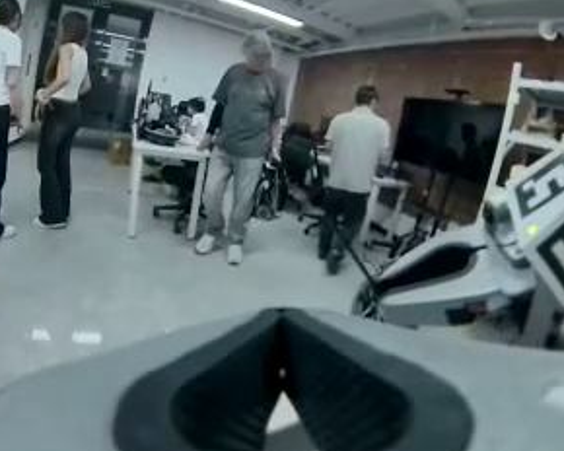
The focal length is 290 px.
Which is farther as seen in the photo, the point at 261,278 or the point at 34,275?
the point at 261,278

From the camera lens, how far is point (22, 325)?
1.162 metres

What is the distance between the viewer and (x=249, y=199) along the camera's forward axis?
2222 millimetres

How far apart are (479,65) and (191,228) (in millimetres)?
4096

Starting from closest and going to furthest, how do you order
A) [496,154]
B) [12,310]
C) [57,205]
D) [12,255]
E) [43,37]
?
[12,310] < [12,255] < [57,205] < [496,154] < [43,37]

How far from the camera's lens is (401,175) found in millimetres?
3805

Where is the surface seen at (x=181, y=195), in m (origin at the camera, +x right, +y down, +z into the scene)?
(-1.000, -0.283, 2.828)

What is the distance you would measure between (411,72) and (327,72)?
1.743 m

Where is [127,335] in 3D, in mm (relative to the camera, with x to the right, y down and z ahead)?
(-779, 591, 1403)

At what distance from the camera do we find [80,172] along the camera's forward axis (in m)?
3.131

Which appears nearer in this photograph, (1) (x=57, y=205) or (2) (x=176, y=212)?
(1) (x=57, y=205)

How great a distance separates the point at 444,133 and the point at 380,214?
138.6cm

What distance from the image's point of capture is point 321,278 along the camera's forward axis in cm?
250.9

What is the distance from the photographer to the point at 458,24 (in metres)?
3.114

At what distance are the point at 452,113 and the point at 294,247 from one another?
241.9 centimetres

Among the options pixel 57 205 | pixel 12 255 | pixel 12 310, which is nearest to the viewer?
pixel 12 310

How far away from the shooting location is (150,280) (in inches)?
73.17

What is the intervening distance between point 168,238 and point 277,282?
989 millimetres

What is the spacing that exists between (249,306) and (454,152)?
2.801 m

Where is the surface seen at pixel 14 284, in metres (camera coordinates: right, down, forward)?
(-1.508, 0.412, 1.343)

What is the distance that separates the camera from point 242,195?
2.197m

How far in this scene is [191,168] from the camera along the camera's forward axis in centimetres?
259.0
